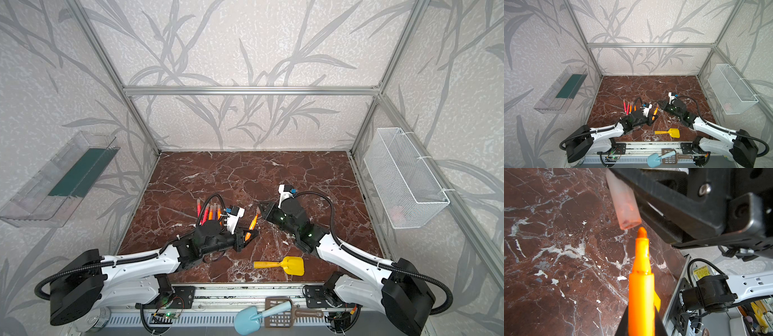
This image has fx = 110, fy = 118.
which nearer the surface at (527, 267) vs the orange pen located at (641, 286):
The orange pen located at (641, 286)
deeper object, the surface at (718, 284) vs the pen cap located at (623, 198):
The surface at (718, 284)
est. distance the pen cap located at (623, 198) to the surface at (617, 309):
22.4 centimeters
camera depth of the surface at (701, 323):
40.2 centimeters
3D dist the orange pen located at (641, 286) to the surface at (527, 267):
21.0 centimeters
